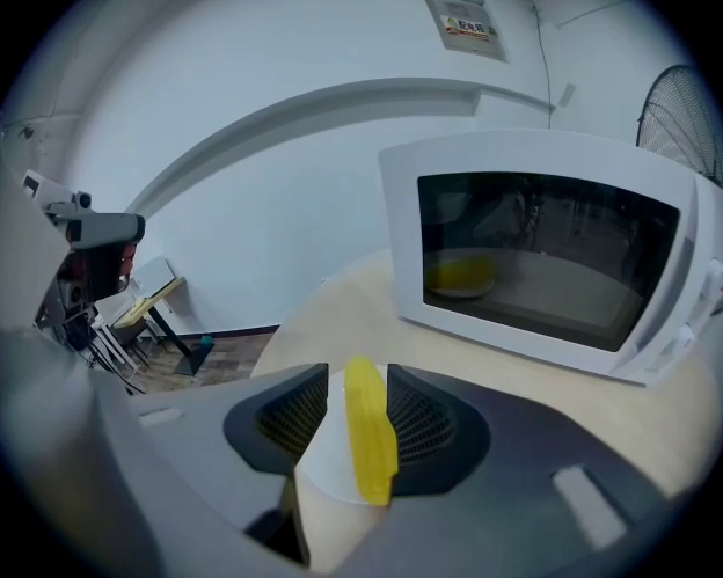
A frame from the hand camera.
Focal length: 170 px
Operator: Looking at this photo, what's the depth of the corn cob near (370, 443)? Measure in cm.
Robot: 12.6 cm.
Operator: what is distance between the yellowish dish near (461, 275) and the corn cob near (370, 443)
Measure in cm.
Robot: 19.7 cm.
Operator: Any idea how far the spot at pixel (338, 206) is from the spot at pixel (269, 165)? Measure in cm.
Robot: 48.8 cm.
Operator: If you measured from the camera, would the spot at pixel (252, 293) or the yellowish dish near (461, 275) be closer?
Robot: The yellowish dish near (461, 275).
